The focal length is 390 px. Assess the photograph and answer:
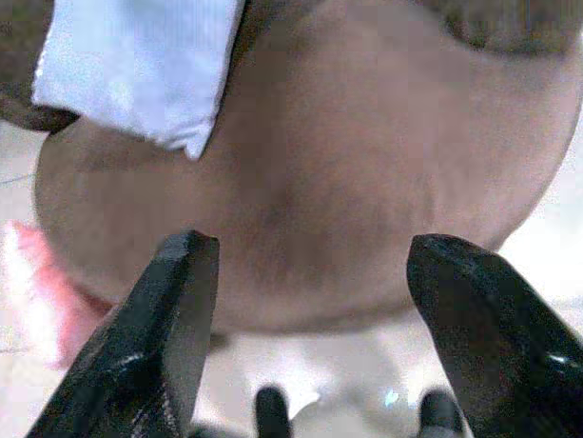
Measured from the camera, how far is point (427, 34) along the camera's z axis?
18.32 inches

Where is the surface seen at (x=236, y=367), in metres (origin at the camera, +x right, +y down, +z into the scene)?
(-0.112, 0.299, 0.780)

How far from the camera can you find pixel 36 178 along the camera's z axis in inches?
24.96

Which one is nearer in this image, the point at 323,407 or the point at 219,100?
the point at 219,100

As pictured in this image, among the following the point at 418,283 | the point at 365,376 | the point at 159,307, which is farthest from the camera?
the point at 365,376

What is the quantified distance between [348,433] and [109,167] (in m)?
0.574

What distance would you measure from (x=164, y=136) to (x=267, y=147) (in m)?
0.127

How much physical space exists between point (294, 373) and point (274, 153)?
472mm

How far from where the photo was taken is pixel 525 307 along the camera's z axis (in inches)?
2.60

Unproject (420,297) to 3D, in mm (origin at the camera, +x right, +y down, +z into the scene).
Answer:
(33, 20, 100)

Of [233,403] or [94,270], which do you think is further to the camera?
[233,403]

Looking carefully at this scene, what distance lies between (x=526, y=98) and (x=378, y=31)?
0.631 ft

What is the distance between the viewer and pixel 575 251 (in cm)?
65.7

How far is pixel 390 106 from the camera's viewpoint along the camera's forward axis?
42.5 centimetres

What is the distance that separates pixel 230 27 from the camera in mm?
456

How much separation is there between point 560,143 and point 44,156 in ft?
2.422

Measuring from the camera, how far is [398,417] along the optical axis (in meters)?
0.643

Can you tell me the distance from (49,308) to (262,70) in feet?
1.463

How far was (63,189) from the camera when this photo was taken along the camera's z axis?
0.565m

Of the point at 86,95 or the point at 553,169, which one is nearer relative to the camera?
the point at 553,169

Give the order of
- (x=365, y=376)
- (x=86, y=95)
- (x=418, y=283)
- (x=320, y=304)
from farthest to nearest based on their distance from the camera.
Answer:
(x=365, y=376)
(x=86, y=95)
(x=320, y=304)
(x=418, y=283)

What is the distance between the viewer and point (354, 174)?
401 mm

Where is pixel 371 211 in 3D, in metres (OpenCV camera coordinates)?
(0.079, -0.007, 0.387)
